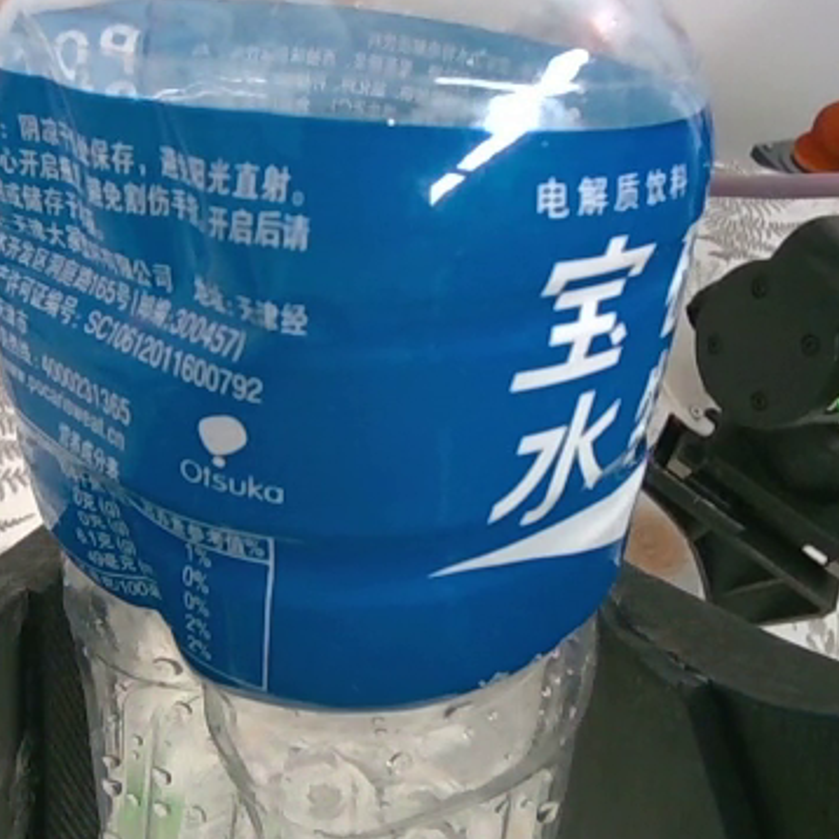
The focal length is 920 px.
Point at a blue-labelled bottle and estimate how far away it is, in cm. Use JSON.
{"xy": [333, 137], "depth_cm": 5.3}
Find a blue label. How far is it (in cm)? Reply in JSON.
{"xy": [333, 366], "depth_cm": 5.8}
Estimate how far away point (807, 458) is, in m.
0.364
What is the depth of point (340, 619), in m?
0.067
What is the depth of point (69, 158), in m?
0.060
